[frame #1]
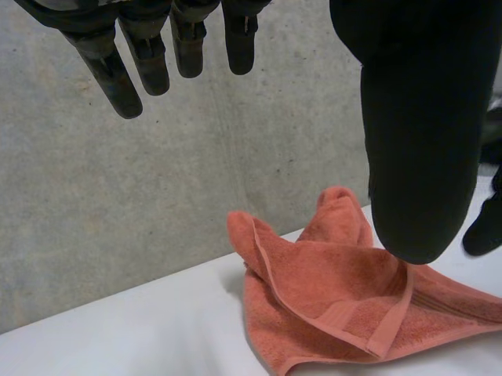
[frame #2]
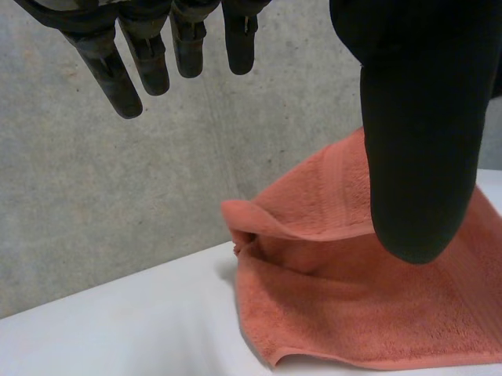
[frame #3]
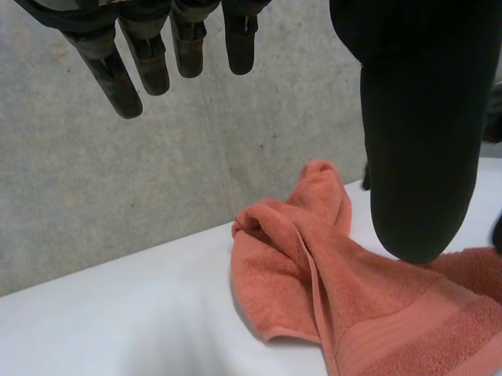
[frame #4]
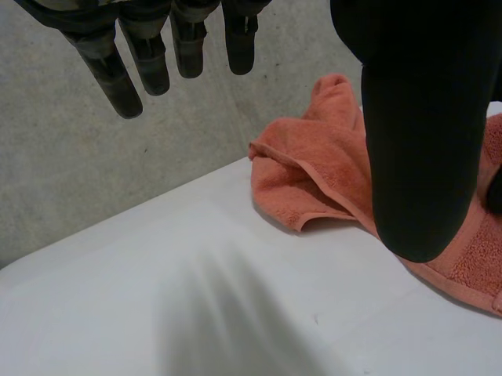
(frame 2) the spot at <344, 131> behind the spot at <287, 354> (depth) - 0.48 m
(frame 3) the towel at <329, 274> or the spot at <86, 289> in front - The towel at <329, 274>
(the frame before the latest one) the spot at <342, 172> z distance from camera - 0.81 m
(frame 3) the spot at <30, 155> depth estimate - 0.56 m
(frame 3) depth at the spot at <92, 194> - 0.60 m
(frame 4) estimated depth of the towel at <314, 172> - 0.34 m
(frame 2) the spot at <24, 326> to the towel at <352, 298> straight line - 0.54 m
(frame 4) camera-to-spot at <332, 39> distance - 0.73 m
